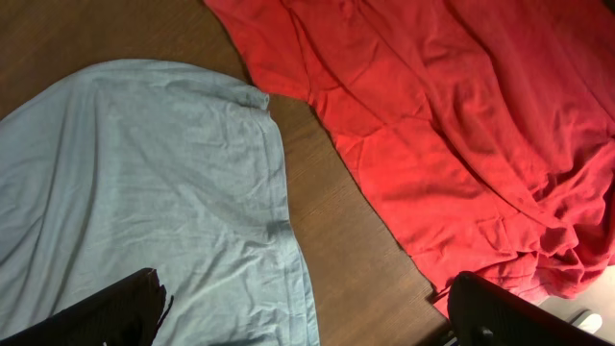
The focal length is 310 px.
Input: How far left or right should I steer the arm to line up with the fabric at (144, 179)?
Output: 19.3 cm left.
Input: Along the approach direction, how far must the gripper still advance to reach the fabric at (144, 179)?
Output: About 26.1 cm along the axis.
